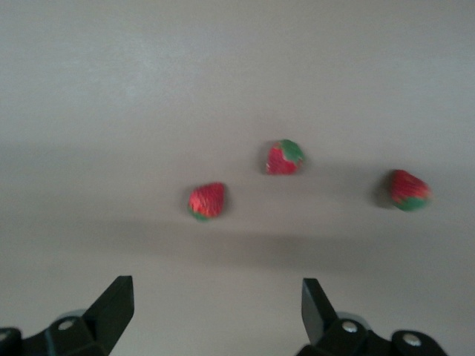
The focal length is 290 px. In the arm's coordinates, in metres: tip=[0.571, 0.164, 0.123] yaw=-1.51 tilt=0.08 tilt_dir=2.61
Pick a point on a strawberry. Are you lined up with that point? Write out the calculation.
Strawberry: pixel (206, 198)
Spot straight below the gripper: (233, 214)
Offset right in the image ≈ -0.022 m
Offset up in the image ≈ 0.024 m
Image right, in the arm's axes = (cos(yaw), sin(yaw)) = (cos(-1.51), sin(-1.51)) = (0.061, -0.998)
Image up, in the arm's axes = (-sin(yaw), cos(yaw)) = (0.998, 0.061)
Move = offset right × image right + offset up × image up = -0.022 × (0.061, -0.998) + 0.024 × (0.998, 0.061) = (0.023, 0.023) m
New position = tip + move = (0.571, 0.164) + (0.023, 0.023) = (0.594, 0.187) m
Length of the move = √(0.023² + 0.023²) = 0.033 m
Lined up (within 0.02 m)? 0.033 ≥ 0.02, so no
